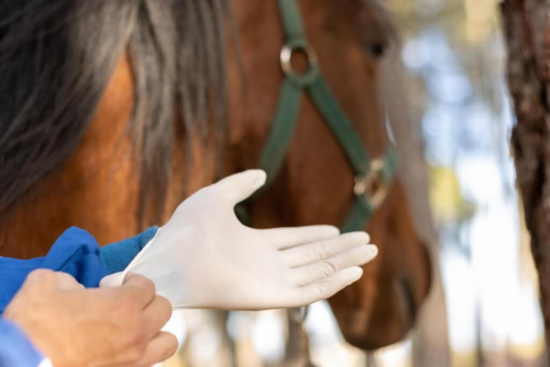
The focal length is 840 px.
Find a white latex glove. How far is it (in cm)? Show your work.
Location: (245, 256)
Edges: (105, 278), (375, 256)
Size in pixels = sqrt((375 - 105)^2 + (278 - 256)^2) = 271 px
Physical size: about 20.6 cm
Depth = focal length * physical size / size in pixels = 840 * 20.6 / 271 = 63.9 cm
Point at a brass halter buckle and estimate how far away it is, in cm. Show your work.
Location: (372, 184)
Edges: (370, 203), (376, 158)
Size in pixels = sqrt((376 - 370)^2 + (203 - 158)^2) = 45 px
Physical size: about 6.6 cm
Depth = focal length * physical size / size in pixels = 840 * 6.6 / 45 = 123.2 cm
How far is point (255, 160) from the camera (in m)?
1.069
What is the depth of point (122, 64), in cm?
87.4
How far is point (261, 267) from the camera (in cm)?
64.5
